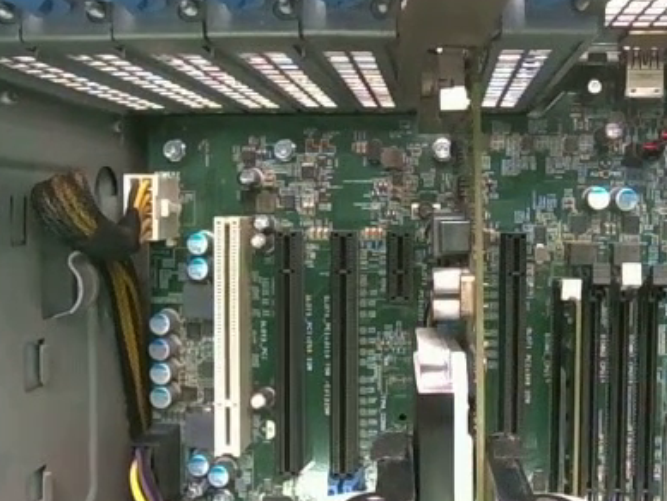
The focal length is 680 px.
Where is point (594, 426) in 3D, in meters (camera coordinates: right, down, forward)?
(0.095, 0.064, 0.239)

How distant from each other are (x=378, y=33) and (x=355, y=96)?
0.248 ft

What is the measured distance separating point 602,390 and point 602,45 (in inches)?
4.79

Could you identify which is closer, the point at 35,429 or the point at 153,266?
the point at 35,429

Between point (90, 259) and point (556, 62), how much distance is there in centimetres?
15.5

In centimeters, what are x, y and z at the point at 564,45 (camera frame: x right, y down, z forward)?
(5.1, -4.6, 14.4)

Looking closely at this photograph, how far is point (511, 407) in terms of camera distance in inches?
9.57

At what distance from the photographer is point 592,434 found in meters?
0.239

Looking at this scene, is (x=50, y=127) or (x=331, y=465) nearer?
(x=50, y=127)

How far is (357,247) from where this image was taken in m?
0.251

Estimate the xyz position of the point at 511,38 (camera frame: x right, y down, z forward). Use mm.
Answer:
(38, -45, 139)

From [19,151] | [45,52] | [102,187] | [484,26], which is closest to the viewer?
[484,26]

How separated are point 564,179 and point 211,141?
0.432ft

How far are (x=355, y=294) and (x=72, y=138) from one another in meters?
0.108

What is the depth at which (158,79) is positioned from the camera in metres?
0.194

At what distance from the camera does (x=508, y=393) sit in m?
0.243

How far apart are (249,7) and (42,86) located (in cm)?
8.7

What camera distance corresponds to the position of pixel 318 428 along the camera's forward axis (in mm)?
258

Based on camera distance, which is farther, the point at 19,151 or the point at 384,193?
the point at 384,193

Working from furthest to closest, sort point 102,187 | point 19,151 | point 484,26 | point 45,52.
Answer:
point 102,187
point 19,151
point 45,52
point 484,26

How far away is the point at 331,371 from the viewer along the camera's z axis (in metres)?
0.254

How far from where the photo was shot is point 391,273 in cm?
24.7

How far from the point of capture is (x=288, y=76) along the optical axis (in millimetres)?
185
